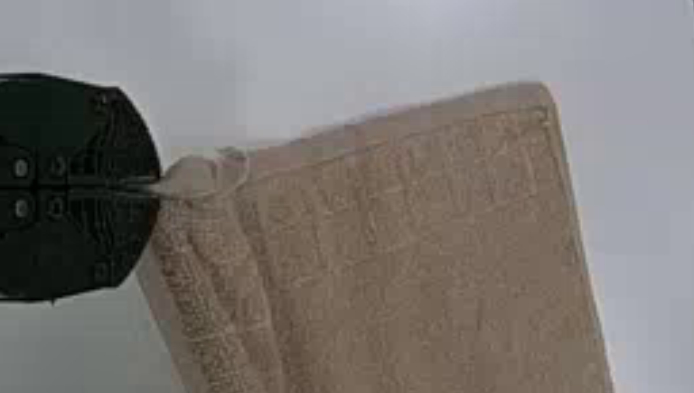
How far is the surface at 88,31 from where the picture was taken?
Answer:
Approximately 28.1 centimeters.
Where along the depth axis is the surface at 88,313, counting from the camera?
Answer:
Approximately 27.5 centimeters.
Figure out whether the surface at 307,39 or the surface at 562,36 is nearer the camera.
Answer:
The surface at 307,39.
Between the surface at 307,39 and the surface at 128,36, what's the distance?
Answer:
Approximately 9.4 centimeters.
How much larger is the depth of the surface at 508,158 than that of the surface at 128,36?
Answer:
Approximately 7.7 centimeters.
Tell me how far into the scene the surface at 540,134 sits, measured from the camera.
Answer:
Approximately 37.7 centimeters.
Could you work out the distance between the surface at 508,158 and the surface at 562,36?
Answer:
Approximately 10.5 centimeters.
Q: distance between the surface at 88,313 and the surface at 540,134?
Answer:
Approximately 28.3 centimeters.
